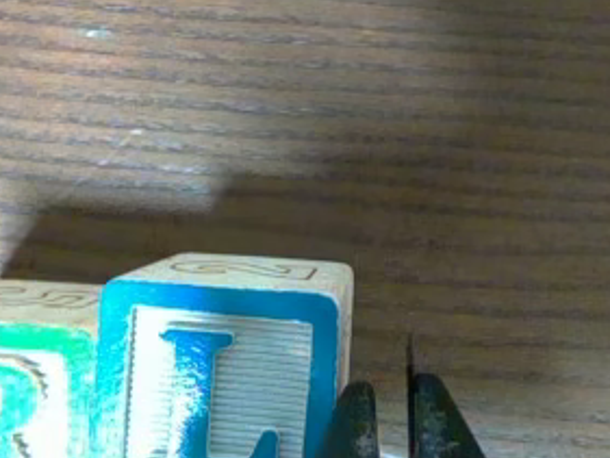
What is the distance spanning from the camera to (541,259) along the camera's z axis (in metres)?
0.11

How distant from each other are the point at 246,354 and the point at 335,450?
0.058 ft

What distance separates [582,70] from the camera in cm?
10.9

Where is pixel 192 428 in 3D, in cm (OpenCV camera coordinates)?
(-1.3, 2.4, 8.9)

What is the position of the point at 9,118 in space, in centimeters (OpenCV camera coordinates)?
(-4.9, -1.9, 12.2)

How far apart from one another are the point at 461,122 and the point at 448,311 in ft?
0.10

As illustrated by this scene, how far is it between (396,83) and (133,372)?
59 millimetres

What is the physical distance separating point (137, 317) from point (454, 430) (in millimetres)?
40

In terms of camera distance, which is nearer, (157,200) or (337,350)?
(337,350)

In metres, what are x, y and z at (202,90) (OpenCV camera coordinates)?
(-0.017, -0.023, 0.117)

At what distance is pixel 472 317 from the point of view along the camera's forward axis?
0.375 ft

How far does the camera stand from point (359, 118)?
0.12 m

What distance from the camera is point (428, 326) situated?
0.378 ft

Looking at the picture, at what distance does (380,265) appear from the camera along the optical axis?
0.12 meters

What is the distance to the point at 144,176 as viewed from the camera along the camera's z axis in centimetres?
12.0

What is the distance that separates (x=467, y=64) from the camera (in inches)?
4.40

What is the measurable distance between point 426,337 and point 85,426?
5.3 cm

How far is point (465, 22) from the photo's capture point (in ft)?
0.36

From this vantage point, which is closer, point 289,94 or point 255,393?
point 255,393

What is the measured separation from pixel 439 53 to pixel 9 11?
0.07m
